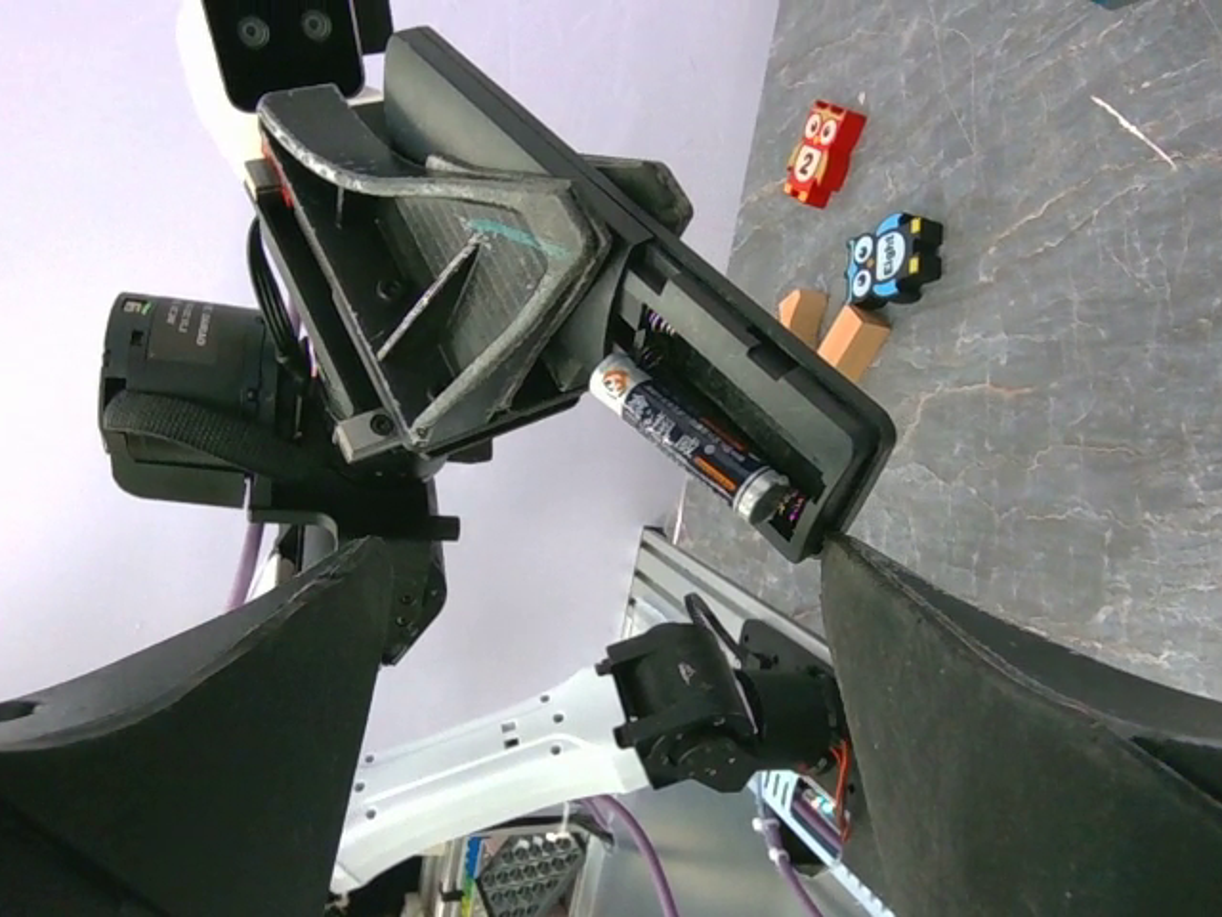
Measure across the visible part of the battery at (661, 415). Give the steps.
Actual span ≈ 4.3 cm
Edges: (598, 365), (776, 507)
Apparent span = √((776 - 598)² + (507 - 365)²) = 228 px
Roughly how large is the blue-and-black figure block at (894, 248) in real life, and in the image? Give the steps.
Actual span ≈ 5.5 cm
Edges: (894, 214), (894, 300)
Apparent span = 300 - 214 = 86 px
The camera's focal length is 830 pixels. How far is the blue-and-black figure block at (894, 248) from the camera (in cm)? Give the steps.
Distance from the camera = focal length × actual span / apparent span = 830 × 5.5 / 86 = 53.1 cm
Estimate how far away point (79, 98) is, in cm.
57.8
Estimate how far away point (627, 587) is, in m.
0.83
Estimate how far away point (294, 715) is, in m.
0.10
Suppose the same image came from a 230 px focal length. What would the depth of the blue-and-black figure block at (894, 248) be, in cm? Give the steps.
Distance from the camera = focal length × actual span / apparent span = 230 × 5.5 / 86 = 14.7 cm
